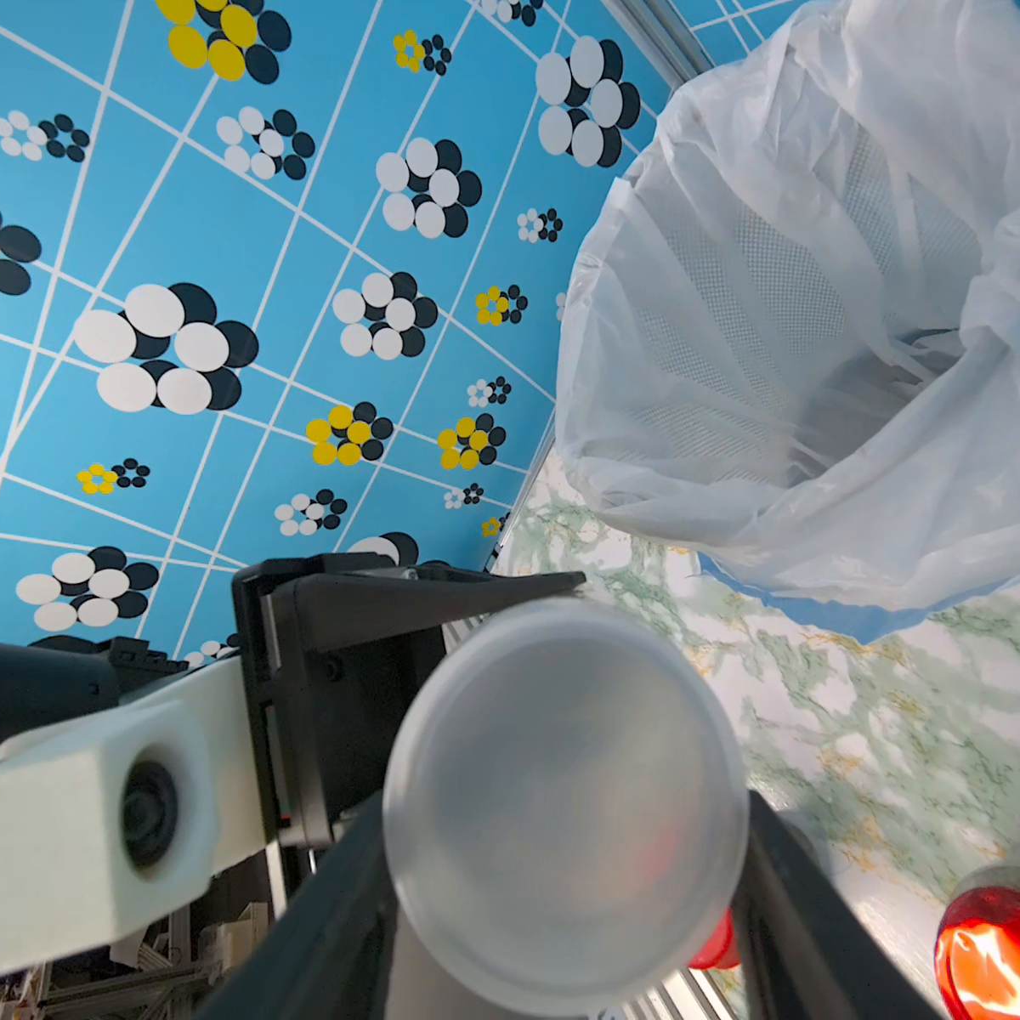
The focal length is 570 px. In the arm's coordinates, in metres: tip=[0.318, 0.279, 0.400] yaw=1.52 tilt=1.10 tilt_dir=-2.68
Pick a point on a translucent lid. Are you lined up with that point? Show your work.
Translucent lid: pixel (568, 804)
Going straight down, the gripper lands at: (552, 823)
Offset right in the image ~ 0.010 m
Offset up in the image ~ 0.004 m
Image right, in the arm's axes = (cos(yaw), sin(yaw)) = (cos(1.52), sin(1.52)) = (0.051, 0.999)
Image up, in the arm's axes = (-sin(yaw), cos(yaw)) = (-0.999, 0.051)
Move = offset right * image right + offset up * image up = 0.010 * (0.051, 0.999) + 0.004 * (-0.999, 0.051) = (-0.003, 0.010) m
New position = tip + move = (0.318, 0.279) + (-0.003, 0.010) = (0.315, 0.289) m
Length of the move = sqrt((-0.003)**2 + 0.010**2) = 0.010 m
Lined up (within 0.02 m)? 0.010 < 0.02, so yes
